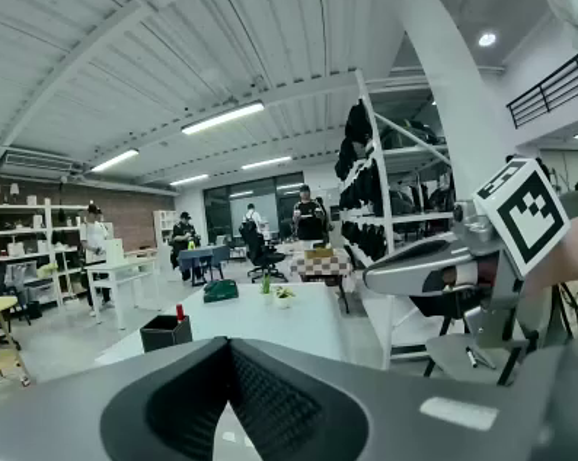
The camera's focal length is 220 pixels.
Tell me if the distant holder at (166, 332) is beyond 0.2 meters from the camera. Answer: yes
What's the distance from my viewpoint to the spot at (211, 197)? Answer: 4.86 meters
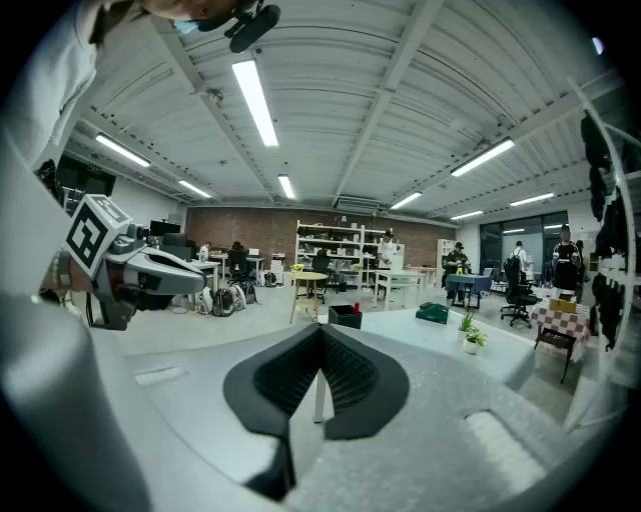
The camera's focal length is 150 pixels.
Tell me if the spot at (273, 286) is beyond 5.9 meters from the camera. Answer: no
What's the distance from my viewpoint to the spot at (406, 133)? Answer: 1.70 meters
